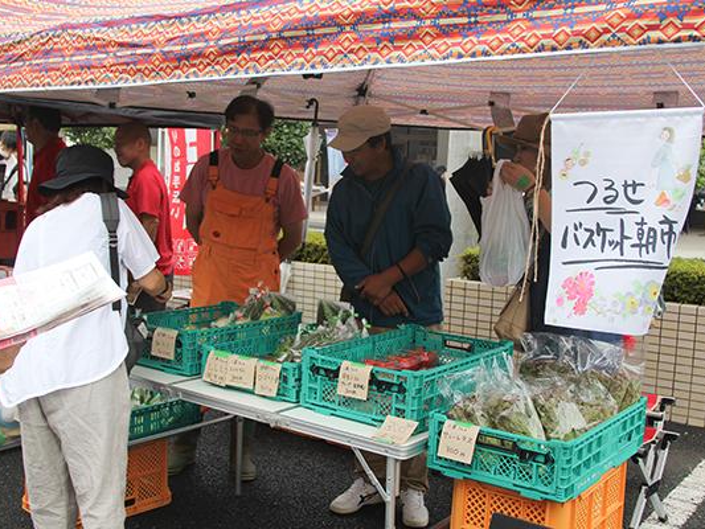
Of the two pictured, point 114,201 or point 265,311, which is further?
point 265,311

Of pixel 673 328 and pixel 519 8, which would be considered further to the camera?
pixel 673 328

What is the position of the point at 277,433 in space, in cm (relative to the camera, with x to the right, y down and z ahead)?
(-54, 120, 557)

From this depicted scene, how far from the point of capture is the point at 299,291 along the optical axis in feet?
25.4

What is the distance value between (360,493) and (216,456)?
1.27m

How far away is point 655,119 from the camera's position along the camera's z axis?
2269 mm

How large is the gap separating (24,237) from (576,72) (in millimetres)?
2955

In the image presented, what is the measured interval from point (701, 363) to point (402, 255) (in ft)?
9.49

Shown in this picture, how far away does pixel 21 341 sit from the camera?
5.04ft

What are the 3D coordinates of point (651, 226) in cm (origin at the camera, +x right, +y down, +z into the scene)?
(89, -11, 230)

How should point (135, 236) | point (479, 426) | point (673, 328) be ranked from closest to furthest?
point (479, 426) < point (135, 236) < point (673, 328)

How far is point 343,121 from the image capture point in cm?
389

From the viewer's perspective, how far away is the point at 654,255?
7.55 feet

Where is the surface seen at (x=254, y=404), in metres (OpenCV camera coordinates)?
(-0.37, 0.53, 2.97)

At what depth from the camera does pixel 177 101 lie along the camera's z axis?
5.79 metres

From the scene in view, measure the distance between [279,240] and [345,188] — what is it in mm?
942

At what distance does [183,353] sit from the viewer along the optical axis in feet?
11.0

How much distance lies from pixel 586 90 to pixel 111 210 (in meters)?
3.04

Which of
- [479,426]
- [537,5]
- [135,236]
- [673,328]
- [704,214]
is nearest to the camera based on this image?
[537,5]

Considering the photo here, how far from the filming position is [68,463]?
295 cm

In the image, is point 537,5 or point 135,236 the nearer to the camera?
point 537,5

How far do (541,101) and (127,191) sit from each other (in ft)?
8.81

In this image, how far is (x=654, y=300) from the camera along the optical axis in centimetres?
232
